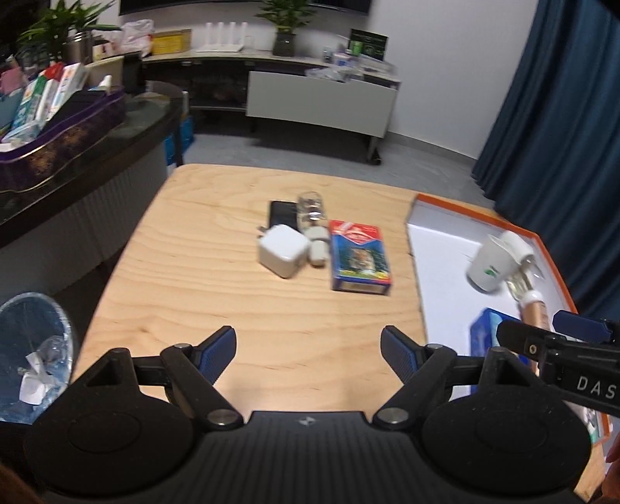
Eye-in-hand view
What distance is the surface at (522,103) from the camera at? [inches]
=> 40.5 in, roughly.
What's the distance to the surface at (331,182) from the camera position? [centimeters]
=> 41.5 cm.
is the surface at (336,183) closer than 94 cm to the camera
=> Yes.
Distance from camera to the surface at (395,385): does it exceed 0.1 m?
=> Yes.
